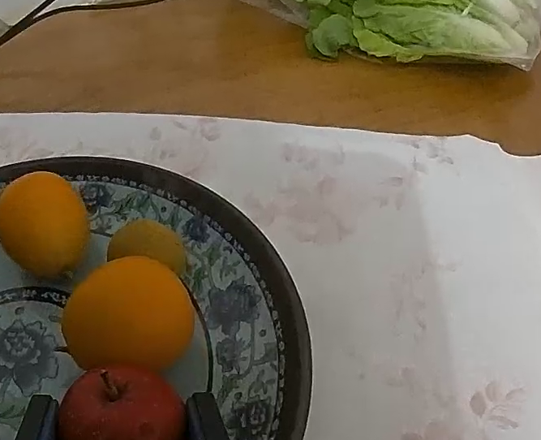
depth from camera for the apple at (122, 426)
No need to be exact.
~10 centimeters.
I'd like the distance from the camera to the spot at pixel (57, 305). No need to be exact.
~15 centimeters.
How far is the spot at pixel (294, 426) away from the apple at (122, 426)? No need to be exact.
~4 centimeters.
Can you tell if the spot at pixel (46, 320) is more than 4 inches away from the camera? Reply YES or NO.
YES.
